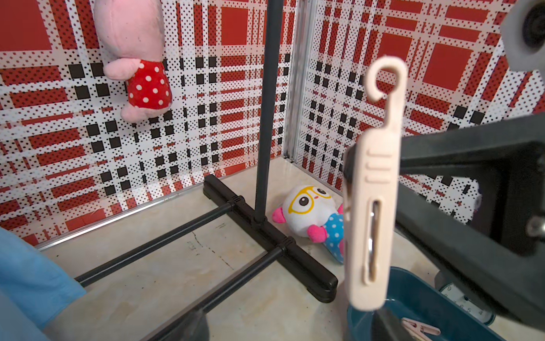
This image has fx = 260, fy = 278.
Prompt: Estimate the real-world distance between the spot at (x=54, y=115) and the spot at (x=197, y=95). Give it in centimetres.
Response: Around 26 cm.

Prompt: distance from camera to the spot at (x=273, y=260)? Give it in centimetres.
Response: Around 47 cm.

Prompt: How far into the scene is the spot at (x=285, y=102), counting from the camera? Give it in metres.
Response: Around 0.80 m.

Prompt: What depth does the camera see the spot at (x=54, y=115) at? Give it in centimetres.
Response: Around 47 cm.

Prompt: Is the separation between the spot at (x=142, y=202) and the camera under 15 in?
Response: No.

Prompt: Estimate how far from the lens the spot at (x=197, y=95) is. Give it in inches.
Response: Around 24 in.

